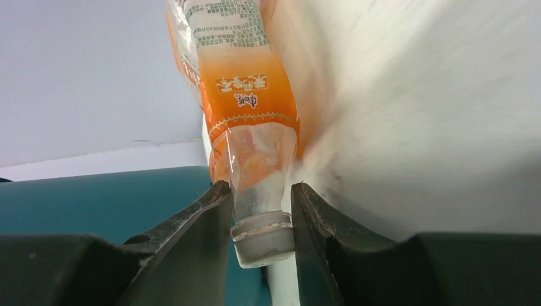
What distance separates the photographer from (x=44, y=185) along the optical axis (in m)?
0.27

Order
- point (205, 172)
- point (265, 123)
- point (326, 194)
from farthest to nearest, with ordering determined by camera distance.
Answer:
point (205, 172), point (326, 194), point (265, 123)

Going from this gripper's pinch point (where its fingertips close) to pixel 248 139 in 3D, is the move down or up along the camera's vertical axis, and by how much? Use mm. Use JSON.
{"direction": "up", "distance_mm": 25}

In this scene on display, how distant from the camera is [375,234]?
0.254 ft

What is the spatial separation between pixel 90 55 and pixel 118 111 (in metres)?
0.18

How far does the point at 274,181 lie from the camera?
13.6cm

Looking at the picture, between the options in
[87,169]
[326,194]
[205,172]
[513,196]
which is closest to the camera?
[513,196]

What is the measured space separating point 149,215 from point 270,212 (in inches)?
6.86

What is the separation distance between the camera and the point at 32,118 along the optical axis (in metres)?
0.56

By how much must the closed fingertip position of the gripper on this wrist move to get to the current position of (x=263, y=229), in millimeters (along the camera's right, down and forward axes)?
(1, 17, -21)

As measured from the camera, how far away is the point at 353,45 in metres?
0.12

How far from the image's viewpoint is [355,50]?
11.5 cm

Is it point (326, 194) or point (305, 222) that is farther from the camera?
point (326, 194)

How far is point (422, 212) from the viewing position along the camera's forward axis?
9.3 centimetres

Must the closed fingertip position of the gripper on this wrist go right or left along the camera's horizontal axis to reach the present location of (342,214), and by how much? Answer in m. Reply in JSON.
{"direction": "right", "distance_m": 0.029}

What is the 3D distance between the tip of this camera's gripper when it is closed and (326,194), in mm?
36

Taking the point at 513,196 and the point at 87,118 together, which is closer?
the point at 513,196

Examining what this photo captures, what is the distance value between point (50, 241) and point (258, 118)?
10.6 cm

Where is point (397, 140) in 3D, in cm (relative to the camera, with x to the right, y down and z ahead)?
(4.6, -0.4, 10.0)

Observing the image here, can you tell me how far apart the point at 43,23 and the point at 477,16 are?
512mm

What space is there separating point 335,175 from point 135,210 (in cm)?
20.4

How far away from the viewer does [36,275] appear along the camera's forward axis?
0.098 feet

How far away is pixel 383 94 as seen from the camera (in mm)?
104

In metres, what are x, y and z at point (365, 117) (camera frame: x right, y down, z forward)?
(0.040, -0.015, 0.115)

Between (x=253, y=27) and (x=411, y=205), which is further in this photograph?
(x=253, y=27)

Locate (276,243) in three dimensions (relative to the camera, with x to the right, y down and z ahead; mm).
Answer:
(4, 41, 126)

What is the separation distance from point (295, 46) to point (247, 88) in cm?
5.5
